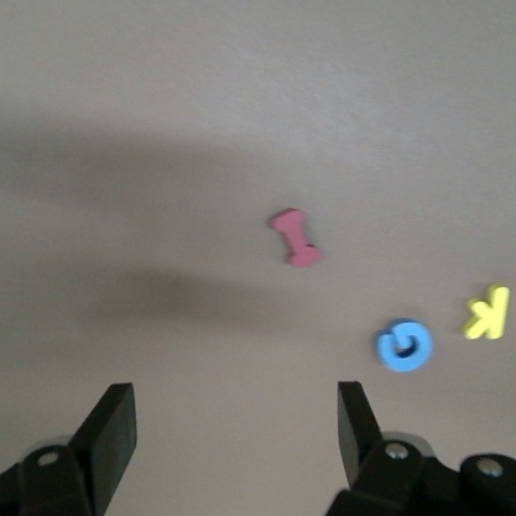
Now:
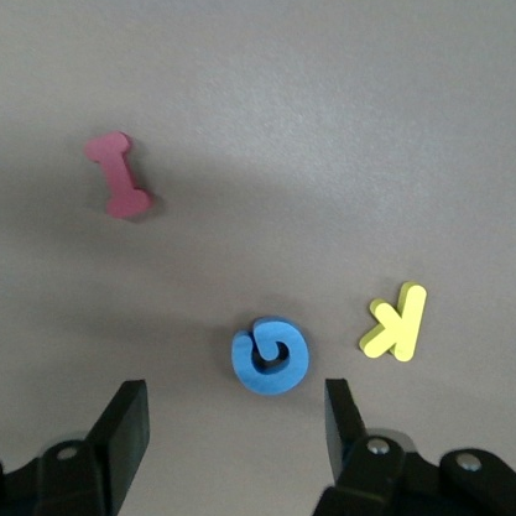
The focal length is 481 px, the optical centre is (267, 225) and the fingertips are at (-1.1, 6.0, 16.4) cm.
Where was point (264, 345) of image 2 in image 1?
[400, 338]
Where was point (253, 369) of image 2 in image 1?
[394, 355]
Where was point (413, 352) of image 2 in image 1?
[503, 332]
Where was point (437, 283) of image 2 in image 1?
[515, 283]
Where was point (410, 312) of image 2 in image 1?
[498, 305]
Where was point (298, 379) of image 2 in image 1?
[425, 358]
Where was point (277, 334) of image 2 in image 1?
[408, 330]
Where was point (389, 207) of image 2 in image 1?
[476, 233]
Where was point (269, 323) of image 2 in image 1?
[401, 323]
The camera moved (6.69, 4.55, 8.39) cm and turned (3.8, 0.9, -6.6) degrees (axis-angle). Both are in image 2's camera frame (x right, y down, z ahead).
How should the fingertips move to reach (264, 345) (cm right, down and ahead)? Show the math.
Same point in image 1: (400, 338)
Lens distortion: small
Corrected for the turn = (400, 338) rotated by (-3.8, -0.9, 6.6) degrees = (378, 386)
Shift in x = 378 − 264 = 114 px
Pixels from centre = 378 − 267 = 111 px
Depth = (focal length × move right − pixels from centre × move ahead) ÷ shift = (481 × 6.69 − 111 × 8.39) ÷ 114 = (3217.89 − 931.29) ÷ 114 = 2286.6 ÷ 114 = 20.1 cm
Right of the camera = (x − centre x) × depth ÷ focal length = (264 − 267) × 20.1 ÷ 481 = -0.1 cm
Down from the camera = (y − centre y) × depth ÷ focal length = (345 − 225) × 20.1 ÷ 481 = 5.0 cm
Offset = (right, down, depth) − fingertips = (-0.1, 5.0, 20.1) − (-1.1, 6.0, 16.4) = (1.0, -1.0, 3.7) cm
Is that point where the fingertips would close? no
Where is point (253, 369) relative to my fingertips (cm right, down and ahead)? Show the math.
Same point in image 1: (394, 355)
Lens distortion: small
Corrected for the turn = (394, 355) rotated by (-3.8, -0.9, 6.6) degrees = (371, 403)
Shift in x = 371 − 253 = 118 px
Pixels from centre = 371 − 267 = 104 px
Depth = (focal length × move right − pixels from centre × move ahead) ÷ shift = (481 × 6.69 − 104 × 8.39) ÷ 118 = (3217.89 − 872.56) ÷ 118 = 2345.33 ÷ 118 = 19.9 cm
Right of the camera = (x − centre x) × depth ÷ focal length = (253 − 267) × 19.9 ÷ 481 = -0.6 cm
Down from the camera = (y − centre y) × depth ÷ focal length = (369 − 225) × 19.9 ÷ 481 = 6.0 cm
Offset = (right, down, depth) − fingertips = (-0.6, 6.0, 19.9) − (-1.1, 6.0, 16.4) = (0.5, 0.0, 3.5) cm
Is that point where the fingertips would close? no
